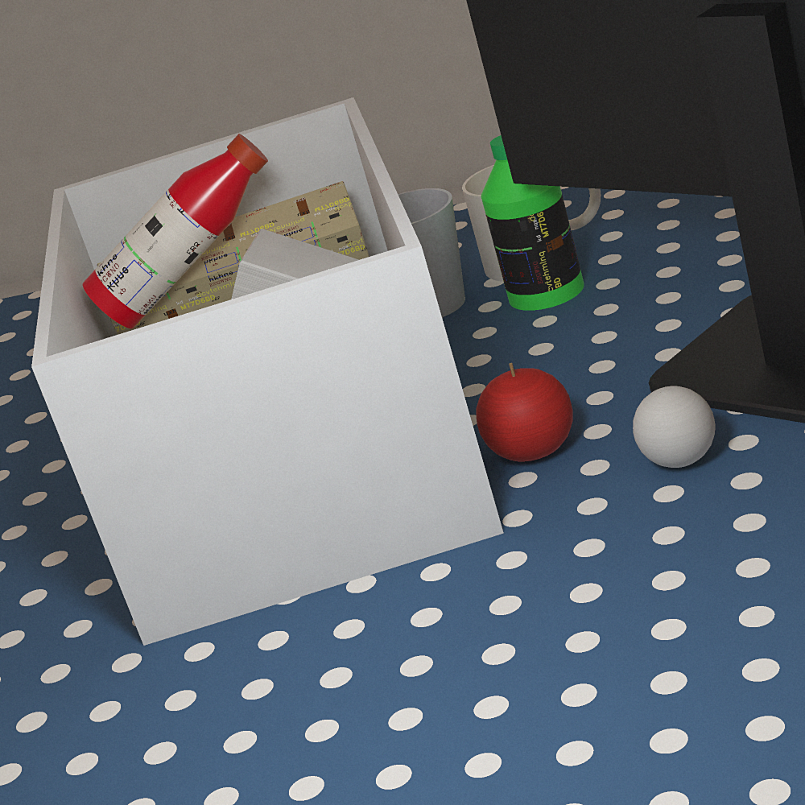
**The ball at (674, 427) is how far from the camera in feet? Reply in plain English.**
The distance from the camera to the ball at (674, 427) comes out to 4.0 ft.

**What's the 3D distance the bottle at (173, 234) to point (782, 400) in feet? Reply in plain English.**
distance from the bottle at (173, 234) to point (782, 400) is roughly 1.5 ft

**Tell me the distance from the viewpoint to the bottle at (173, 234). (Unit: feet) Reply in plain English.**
The bottle at (173, 234) has a depth from the camera of 4.4 ft.

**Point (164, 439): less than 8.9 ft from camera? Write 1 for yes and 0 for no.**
1

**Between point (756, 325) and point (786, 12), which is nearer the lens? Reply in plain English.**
Of point (756, 325) and point (786, 12), the one nearer the lens is point (786, 12).

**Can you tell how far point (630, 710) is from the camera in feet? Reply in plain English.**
Seen from the camera, point (630, 710) lies at a depth of 3.4 ft.

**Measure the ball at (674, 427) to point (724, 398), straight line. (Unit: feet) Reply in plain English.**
A string stretched from the ball at (674, 427) to point (724, 398) would measure 0.3 ft.

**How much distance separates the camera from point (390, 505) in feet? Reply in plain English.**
Seen from the camera, point (390, 505) lies at a depth of 4.0 ft.

